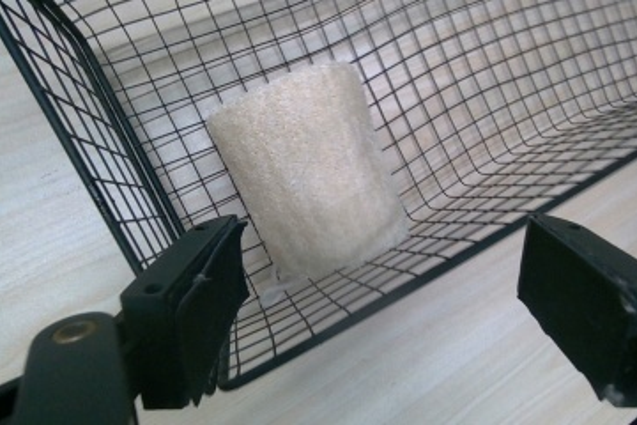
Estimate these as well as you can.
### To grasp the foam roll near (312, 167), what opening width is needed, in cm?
5.9

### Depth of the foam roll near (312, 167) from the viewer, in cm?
14.1

